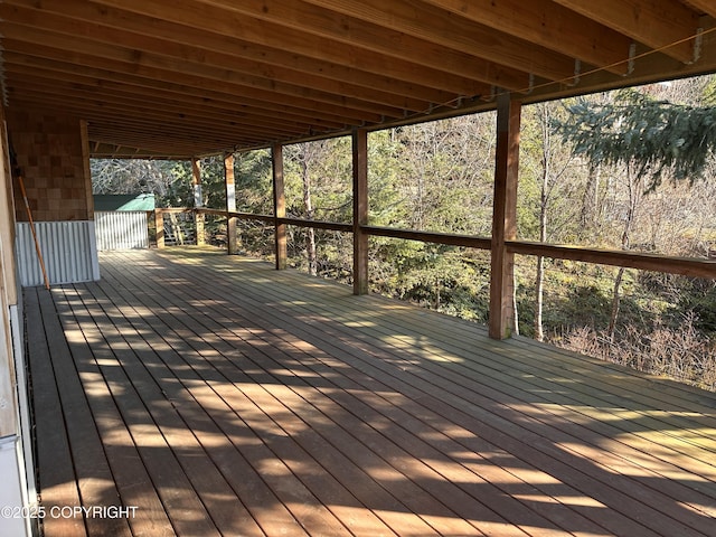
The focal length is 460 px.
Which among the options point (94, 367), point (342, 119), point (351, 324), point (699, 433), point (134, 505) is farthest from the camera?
point (342, 119)

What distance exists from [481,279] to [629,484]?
10274 mm

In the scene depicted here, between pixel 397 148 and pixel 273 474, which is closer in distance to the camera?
pixel 273 474

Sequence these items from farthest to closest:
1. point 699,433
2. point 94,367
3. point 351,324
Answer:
point 351,324
point 94,367
point 699,433

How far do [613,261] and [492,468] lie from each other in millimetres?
2016

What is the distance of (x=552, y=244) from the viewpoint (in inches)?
158

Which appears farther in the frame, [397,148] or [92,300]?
[397,148]

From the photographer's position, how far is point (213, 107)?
18.7 feet

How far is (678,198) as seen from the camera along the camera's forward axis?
9.13m

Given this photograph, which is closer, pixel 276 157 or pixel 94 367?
pixel 94 367

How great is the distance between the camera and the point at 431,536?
6.16 ft

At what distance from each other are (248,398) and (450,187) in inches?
399

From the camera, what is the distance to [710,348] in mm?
8172

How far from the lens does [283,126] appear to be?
22.7 feet

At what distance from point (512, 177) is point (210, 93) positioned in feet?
10.5

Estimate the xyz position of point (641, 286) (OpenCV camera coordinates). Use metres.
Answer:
(5.99, 0.39, 9.77)

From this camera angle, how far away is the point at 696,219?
8.98 meters

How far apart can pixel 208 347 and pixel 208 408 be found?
1.33 metres

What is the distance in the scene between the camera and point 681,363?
7.76 m

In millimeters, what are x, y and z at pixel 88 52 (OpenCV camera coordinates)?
(-2046, -1646, 3518)

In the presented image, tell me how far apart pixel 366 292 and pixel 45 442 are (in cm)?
449

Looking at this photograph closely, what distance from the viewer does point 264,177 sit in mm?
14758

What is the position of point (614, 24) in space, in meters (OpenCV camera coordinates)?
(1.39, -1.32, 2.50)
